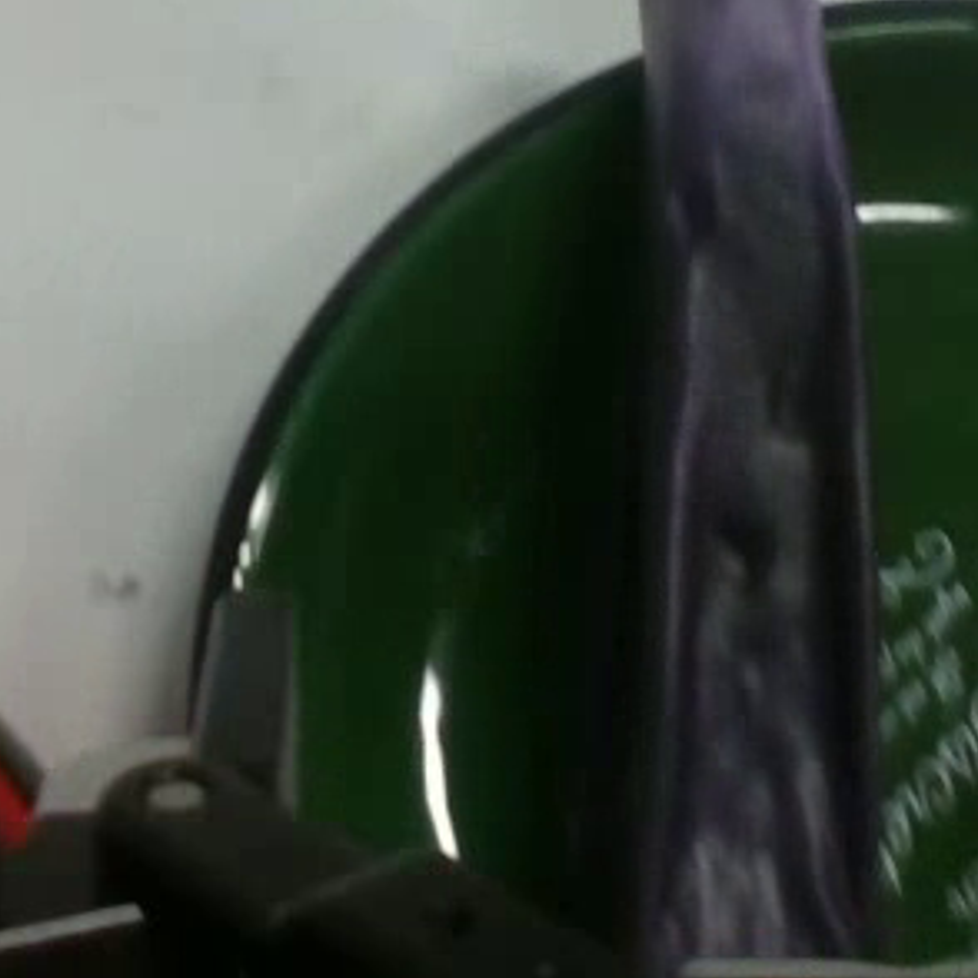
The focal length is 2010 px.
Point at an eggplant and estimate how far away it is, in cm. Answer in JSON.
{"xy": [750, 790], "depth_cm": 26.0}
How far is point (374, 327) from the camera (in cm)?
30.1
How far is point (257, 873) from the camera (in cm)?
11.8
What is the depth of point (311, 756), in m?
0.289
